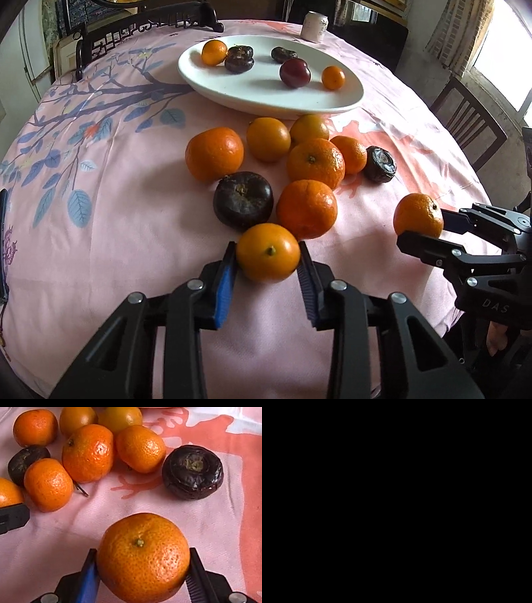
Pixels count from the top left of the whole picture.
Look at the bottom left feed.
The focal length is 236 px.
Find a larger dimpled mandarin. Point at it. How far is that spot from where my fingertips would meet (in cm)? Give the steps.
Where the fingertips would meet: at (146, 560), depth ≈ 12.9 cm
Larger dimpled mandarin: at (143, 558), depth ≈ 9.5 cm
Forward = object depth − fingertip depth = 9.5 − 12.9 = -3.4 cm
Right of the fingertips ≈ -0.2 cm
Down from the fingertips ≈ -1.0 cm
Total distance = √(forward² + right² + down²) = √((-3.4)² + (-0.2)² + (-1.0)²) = 3.5 cm
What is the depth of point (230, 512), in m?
0.152
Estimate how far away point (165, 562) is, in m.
0.095
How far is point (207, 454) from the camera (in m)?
0.156
